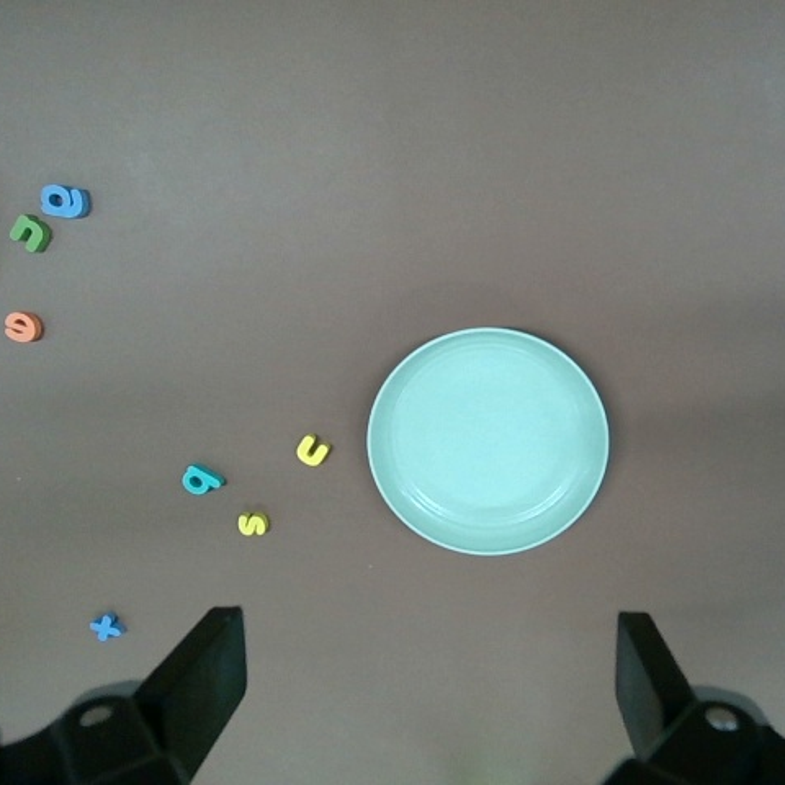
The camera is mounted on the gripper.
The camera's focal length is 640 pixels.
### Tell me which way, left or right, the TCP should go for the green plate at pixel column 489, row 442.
right

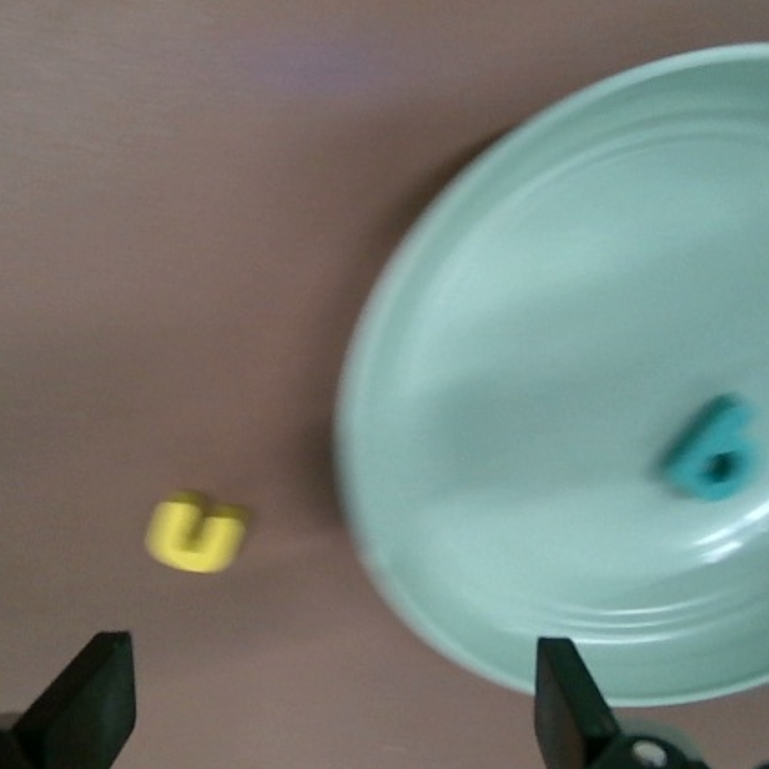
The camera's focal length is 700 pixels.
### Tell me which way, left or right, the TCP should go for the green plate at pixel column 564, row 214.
right

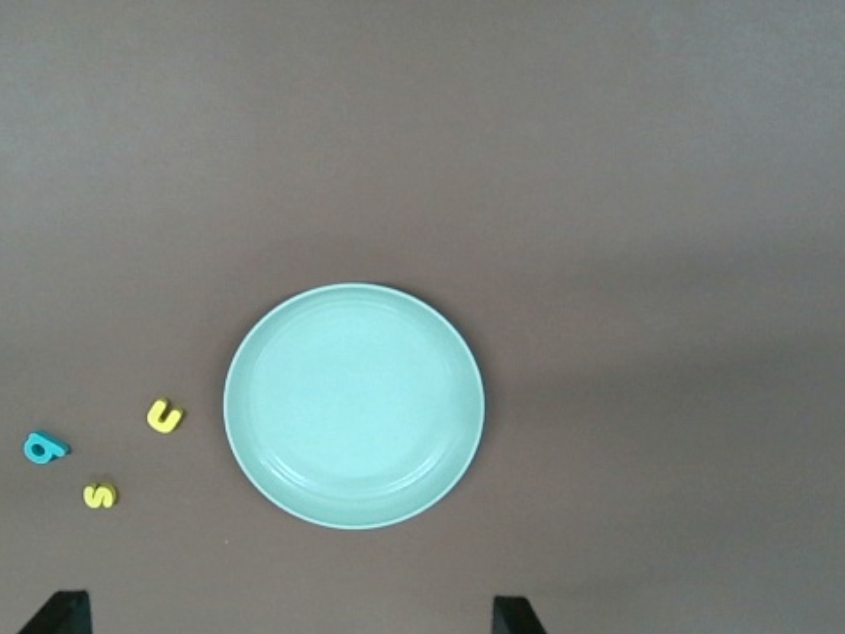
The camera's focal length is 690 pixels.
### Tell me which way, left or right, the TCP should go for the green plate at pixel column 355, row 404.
right

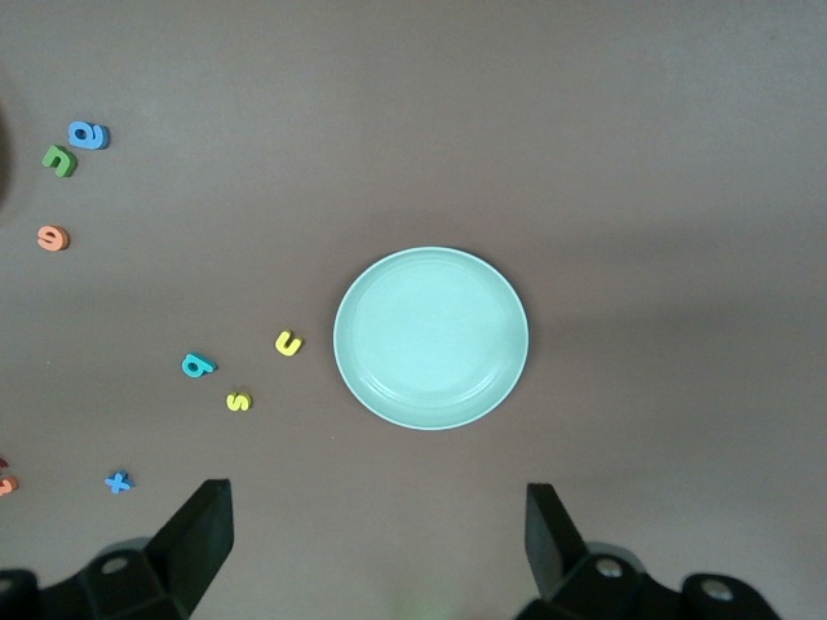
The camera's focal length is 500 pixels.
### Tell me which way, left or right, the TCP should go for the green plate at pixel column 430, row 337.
right

